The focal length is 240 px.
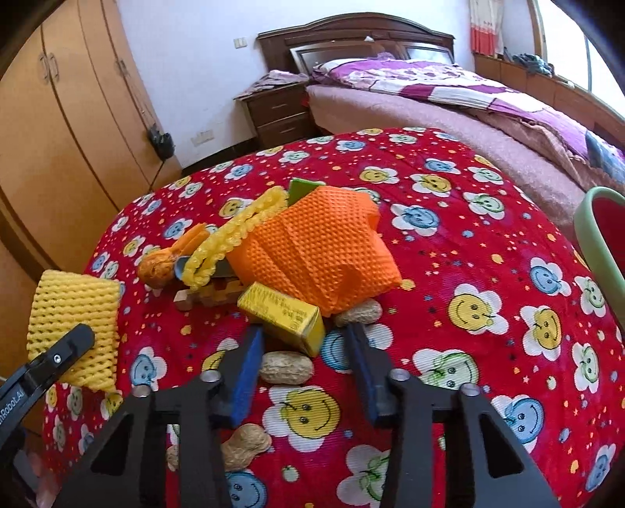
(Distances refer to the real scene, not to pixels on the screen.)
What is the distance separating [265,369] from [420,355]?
7.6 cm

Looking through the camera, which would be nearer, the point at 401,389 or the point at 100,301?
the point at 401,389

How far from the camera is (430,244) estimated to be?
14.9cm

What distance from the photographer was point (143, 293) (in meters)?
0.178

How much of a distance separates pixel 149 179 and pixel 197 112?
2.709 feet

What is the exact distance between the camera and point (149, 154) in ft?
3.373

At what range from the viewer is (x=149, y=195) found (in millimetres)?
331

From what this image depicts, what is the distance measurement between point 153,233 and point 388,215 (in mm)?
253

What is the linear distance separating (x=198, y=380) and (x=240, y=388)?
0.015 meters

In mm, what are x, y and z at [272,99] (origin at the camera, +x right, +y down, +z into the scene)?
(-225, -1072, 1266)

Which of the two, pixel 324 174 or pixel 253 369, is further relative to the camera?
pixel 324 174

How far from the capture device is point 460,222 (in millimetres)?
154

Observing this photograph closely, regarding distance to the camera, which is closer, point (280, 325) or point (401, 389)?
point (401, 389)

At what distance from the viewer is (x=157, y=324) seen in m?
0.152

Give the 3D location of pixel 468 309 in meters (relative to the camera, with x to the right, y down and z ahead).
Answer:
(0.090, 0.023, 0.111)

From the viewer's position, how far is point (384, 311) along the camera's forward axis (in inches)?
4.92

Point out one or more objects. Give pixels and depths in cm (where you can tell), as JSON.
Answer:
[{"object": "small yellow box", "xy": [283, 317], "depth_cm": 10.7}, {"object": "orange foam net", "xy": [320, 250]}, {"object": "bed", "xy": [449, 110], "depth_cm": 64.4}, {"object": "peanut", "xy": [287, 367], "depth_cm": 10.7}, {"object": "green-rimmed red bin", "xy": [604, 235]}]

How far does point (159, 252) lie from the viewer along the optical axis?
0.160 meters
